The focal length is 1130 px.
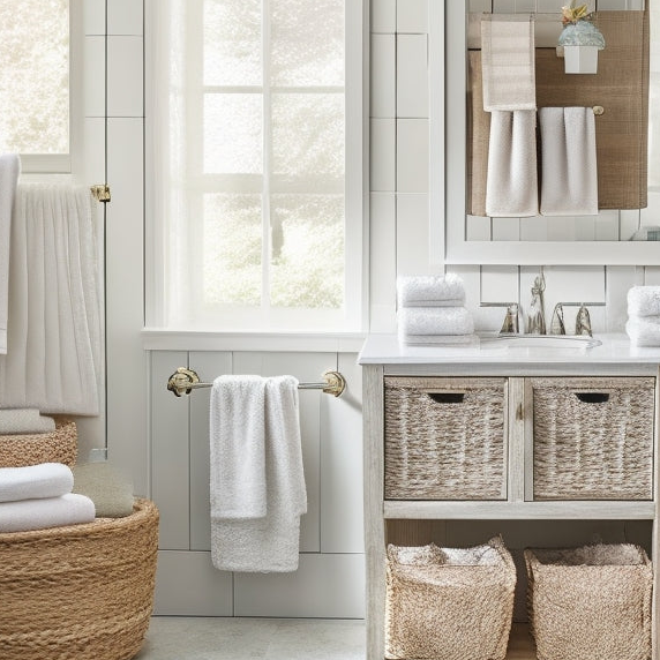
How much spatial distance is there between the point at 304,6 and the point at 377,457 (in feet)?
4.21

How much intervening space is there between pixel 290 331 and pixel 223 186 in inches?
17.6

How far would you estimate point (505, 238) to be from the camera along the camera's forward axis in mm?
2916

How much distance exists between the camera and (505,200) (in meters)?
2.84

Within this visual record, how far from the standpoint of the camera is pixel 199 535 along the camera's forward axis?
10.2ft

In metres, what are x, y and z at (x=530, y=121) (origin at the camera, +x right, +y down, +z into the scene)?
(0.50, -0.52, 2.81)

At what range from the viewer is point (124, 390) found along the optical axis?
3.10m

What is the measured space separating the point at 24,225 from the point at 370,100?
0.96 meters

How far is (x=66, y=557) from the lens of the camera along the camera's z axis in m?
2.58

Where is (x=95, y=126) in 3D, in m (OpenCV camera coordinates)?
(-0.63, -0.55, 3.05)

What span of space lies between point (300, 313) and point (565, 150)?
0.84 m

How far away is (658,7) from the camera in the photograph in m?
2.83

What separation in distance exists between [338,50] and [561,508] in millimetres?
1371

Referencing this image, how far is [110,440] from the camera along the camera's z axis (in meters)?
3.10

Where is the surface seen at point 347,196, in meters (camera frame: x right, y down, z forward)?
(0.05, -0.35, 2.98)

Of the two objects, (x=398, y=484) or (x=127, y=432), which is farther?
(x=127, y=432)

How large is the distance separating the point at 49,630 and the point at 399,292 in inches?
43.9

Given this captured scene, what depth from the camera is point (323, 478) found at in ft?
10.1

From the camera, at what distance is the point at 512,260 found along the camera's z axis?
2911 mm
